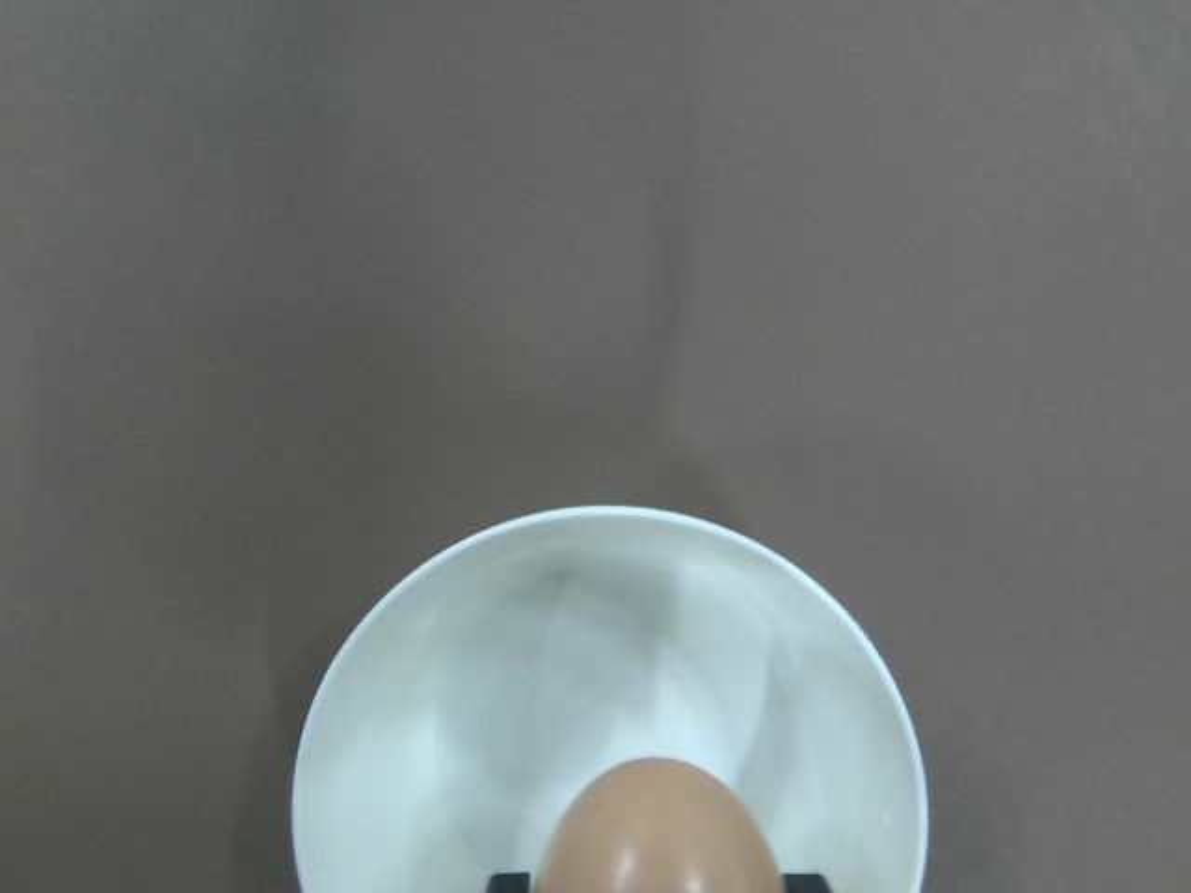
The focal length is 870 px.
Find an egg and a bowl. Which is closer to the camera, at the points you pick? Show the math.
Egg: at (655, 826), depth ≈ 14.2 cm
Bowl: at (572, 642), depth ≈ 20.8 cm
Compare the depths: 14.2 < 20.8
Closer: egg
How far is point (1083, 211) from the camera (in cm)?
20.6
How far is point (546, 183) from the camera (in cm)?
21.0
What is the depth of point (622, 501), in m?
0.210
